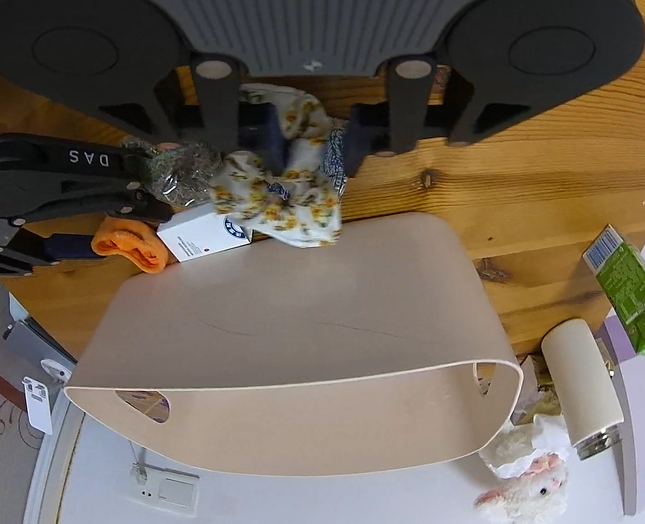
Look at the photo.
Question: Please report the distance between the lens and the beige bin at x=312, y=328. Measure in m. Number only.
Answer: 0.150

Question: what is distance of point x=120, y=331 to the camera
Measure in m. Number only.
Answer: 0.190

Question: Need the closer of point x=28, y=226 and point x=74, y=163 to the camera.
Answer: point x=74, y=163

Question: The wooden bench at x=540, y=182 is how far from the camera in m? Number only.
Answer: 0.193

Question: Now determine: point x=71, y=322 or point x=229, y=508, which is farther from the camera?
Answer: point x=229, y=508

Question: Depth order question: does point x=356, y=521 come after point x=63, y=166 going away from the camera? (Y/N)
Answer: Y

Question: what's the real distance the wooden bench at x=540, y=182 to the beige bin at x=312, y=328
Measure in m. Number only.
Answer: 0.180

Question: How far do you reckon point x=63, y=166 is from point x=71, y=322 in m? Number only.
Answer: 0.317

